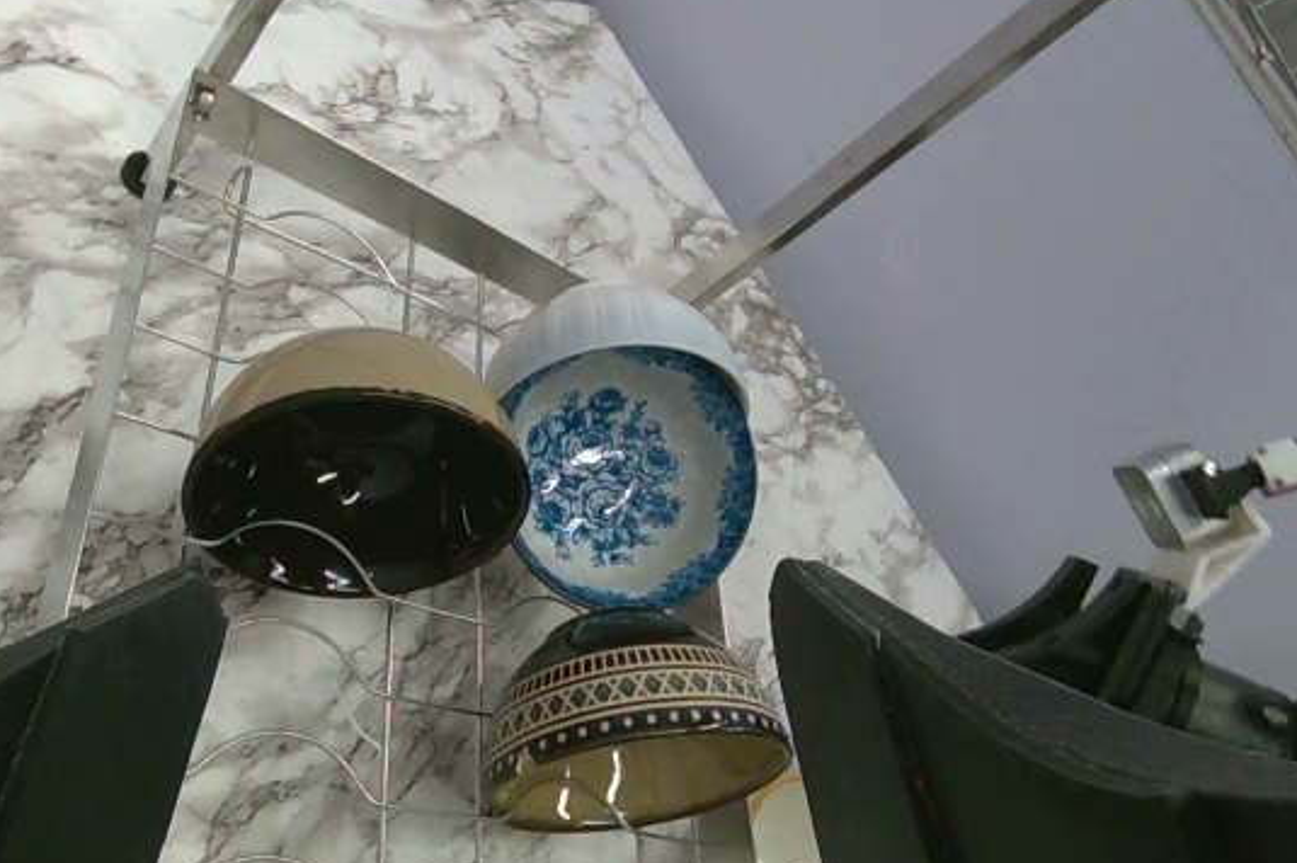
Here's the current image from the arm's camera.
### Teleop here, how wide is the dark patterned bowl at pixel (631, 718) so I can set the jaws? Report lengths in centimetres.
9.4 cm

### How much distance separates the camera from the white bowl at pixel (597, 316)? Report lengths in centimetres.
37.8 cm

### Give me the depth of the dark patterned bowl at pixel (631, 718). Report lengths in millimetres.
299 mm

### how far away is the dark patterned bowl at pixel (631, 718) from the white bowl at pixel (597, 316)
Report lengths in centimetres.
15.9 cm

